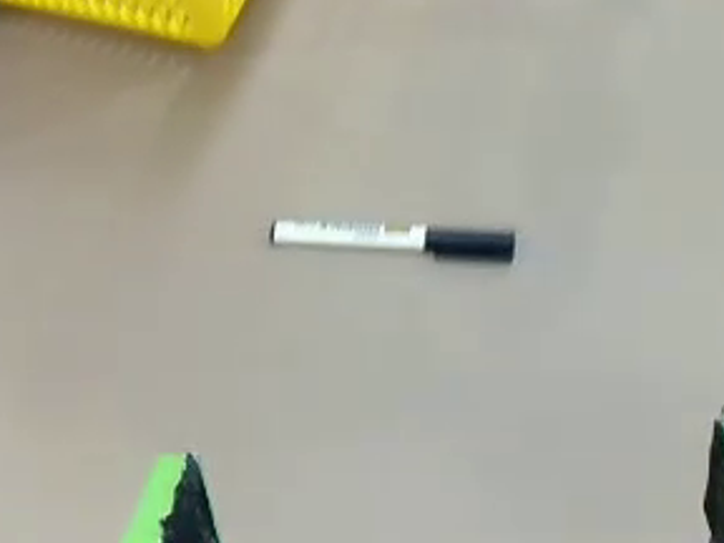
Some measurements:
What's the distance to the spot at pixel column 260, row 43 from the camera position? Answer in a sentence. I'd estimate 573 millimeters.
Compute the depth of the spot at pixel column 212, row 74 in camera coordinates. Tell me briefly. 565 millimeters.
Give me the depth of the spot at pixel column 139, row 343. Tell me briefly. Around 497 millimeters.
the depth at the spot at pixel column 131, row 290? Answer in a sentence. I'd say 510 millimeters.
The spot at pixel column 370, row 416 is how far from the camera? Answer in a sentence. That's 475 millimeters.
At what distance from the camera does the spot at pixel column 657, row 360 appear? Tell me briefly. Depth: 475 millimeters.
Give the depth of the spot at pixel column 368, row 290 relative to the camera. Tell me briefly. Close to 503 millimeters.
